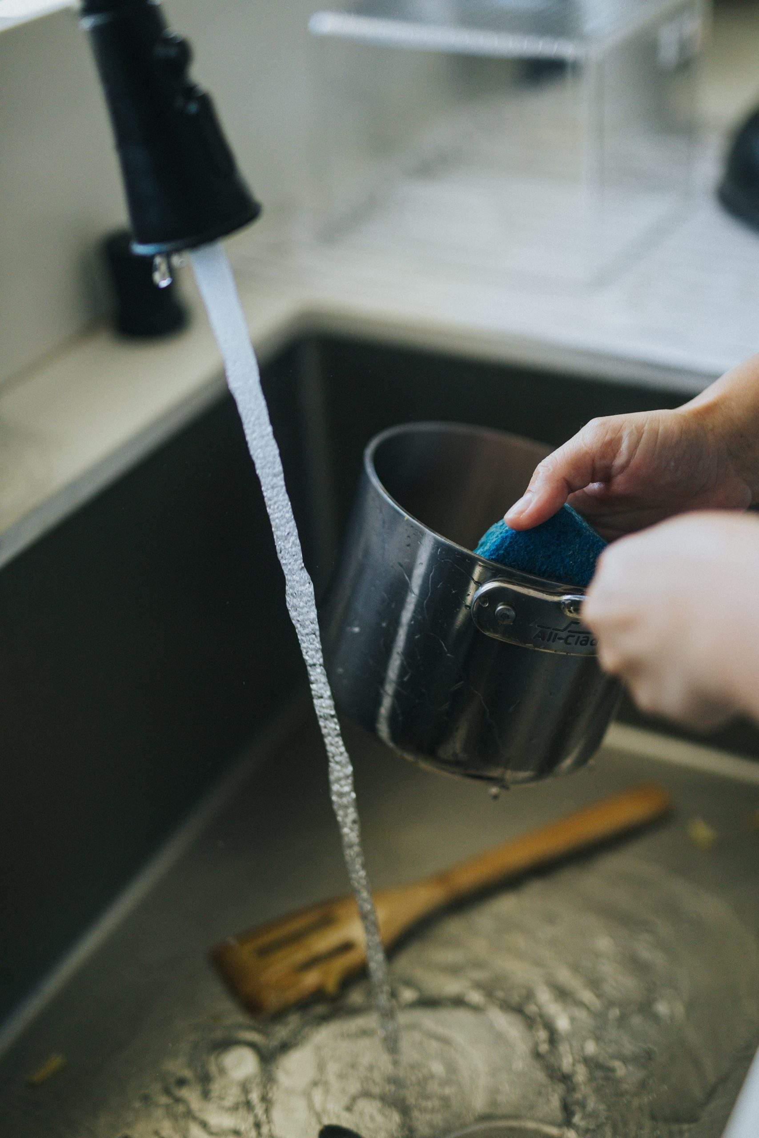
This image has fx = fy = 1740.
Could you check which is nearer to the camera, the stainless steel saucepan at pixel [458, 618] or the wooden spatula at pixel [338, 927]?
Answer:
The stainless steel saucepan.
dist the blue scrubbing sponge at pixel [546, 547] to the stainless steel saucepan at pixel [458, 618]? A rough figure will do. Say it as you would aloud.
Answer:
Six centimetres.
